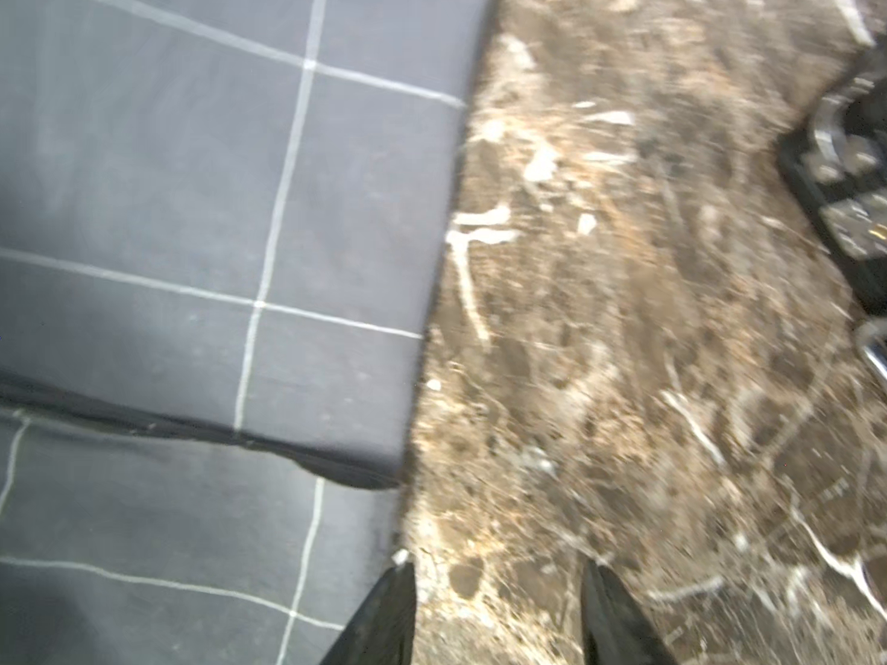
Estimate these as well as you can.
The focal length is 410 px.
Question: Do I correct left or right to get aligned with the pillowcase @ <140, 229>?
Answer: left

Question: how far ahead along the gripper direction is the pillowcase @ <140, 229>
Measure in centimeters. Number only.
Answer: 8.4

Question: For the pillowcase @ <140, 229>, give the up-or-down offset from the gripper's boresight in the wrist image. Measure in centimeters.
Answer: 5.9 up

